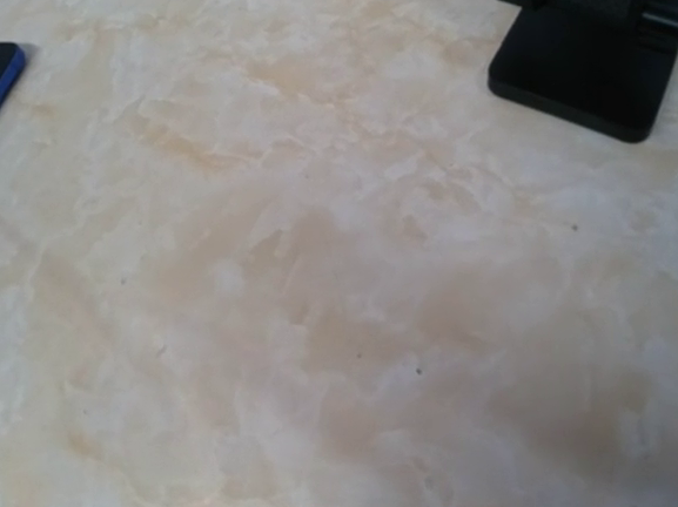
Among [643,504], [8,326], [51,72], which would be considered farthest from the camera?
[51,72]

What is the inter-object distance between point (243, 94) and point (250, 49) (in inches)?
1.12

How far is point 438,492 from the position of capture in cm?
18.0

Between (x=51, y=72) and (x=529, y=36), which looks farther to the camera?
(x=51, y=72)

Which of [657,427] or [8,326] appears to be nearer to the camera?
[657,427]

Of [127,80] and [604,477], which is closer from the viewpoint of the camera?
[604,477]

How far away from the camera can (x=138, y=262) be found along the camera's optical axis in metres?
0.24

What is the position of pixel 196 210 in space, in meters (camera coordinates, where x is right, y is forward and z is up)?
(-0.059, 0.244, 0.018)

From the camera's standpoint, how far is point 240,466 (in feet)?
0.64

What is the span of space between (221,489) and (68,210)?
0.476ft

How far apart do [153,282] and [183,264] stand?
1.4cm

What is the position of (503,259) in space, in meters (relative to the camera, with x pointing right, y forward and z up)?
(0.059, 0.209, -0.002)

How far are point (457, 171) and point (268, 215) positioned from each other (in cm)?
7.6

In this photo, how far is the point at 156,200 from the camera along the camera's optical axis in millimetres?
251

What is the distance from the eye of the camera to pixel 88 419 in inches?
8.37

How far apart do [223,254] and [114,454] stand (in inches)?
3.40

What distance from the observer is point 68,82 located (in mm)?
297

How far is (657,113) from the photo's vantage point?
22.2 centimetres

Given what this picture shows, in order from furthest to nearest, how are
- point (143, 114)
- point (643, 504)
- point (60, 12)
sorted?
point (60, 12) > point (143, 114) > point (643, 504)

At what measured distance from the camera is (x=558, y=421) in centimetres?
18.2

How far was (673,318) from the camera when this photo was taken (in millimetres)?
188

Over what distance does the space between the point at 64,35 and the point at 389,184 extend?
22.2 cm

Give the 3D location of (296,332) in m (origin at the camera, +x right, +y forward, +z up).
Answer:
(-0.015, 0.213, -0.028)
